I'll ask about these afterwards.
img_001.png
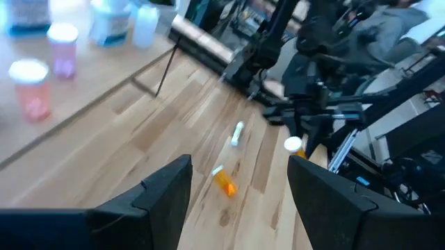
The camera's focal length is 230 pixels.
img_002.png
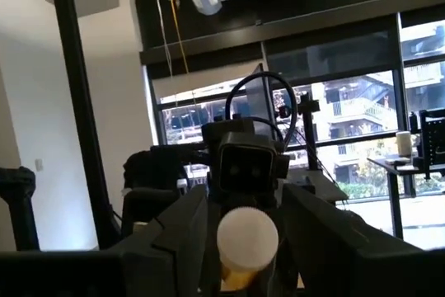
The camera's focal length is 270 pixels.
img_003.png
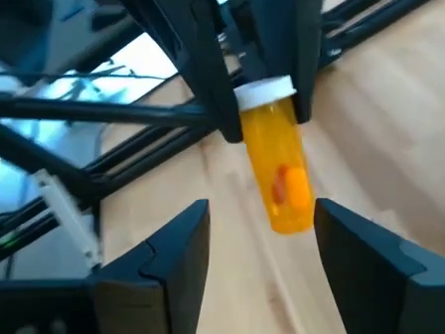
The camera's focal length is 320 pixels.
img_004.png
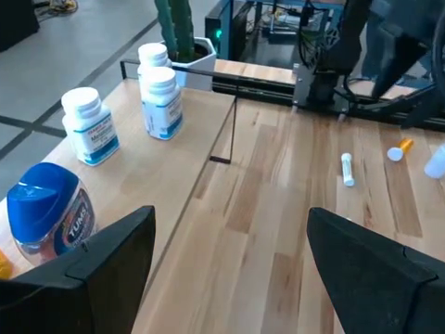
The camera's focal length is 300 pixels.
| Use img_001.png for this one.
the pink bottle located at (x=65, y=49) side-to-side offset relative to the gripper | Left: 192mm. |
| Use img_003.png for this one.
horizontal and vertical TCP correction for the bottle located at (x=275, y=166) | Right: 4mm; up: 8mm. |
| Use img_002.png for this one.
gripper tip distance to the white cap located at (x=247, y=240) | 20mm. |
